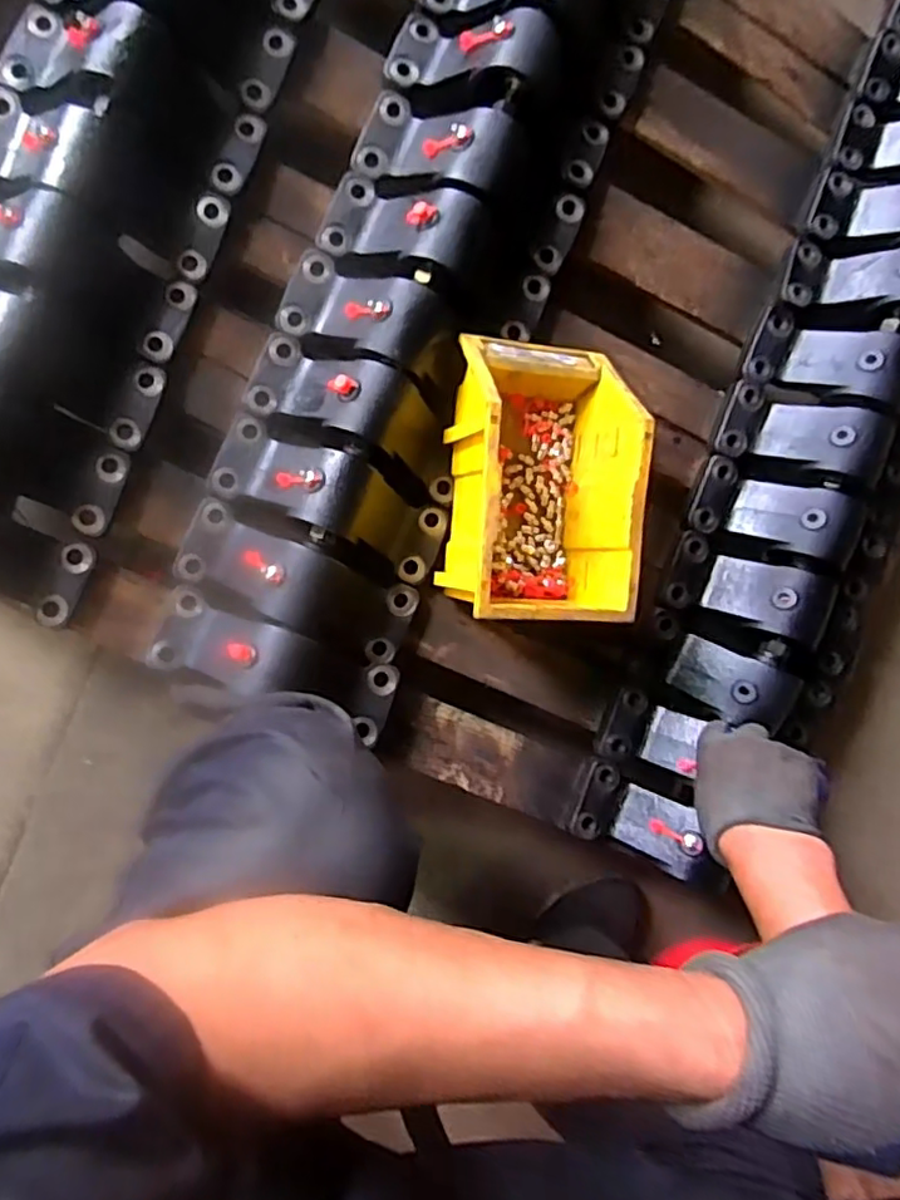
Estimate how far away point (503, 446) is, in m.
0.58
